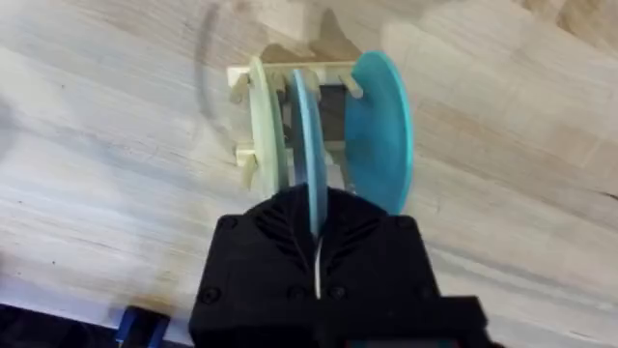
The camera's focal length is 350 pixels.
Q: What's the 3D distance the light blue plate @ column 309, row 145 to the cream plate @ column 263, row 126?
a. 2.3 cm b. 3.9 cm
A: b. 3.9 cm
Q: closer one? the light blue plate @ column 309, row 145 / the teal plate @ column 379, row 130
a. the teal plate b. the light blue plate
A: b. the light blue plate
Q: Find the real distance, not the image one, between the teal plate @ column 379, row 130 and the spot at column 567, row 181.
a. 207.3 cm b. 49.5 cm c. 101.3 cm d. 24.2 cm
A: d. 24.2 cm
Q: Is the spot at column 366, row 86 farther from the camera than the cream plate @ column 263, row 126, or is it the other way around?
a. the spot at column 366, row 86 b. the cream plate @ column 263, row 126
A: a. the spot at column 366, row 86
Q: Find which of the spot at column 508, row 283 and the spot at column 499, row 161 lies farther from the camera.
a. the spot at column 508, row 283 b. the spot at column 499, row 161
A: a. the spot at column 508, row 283
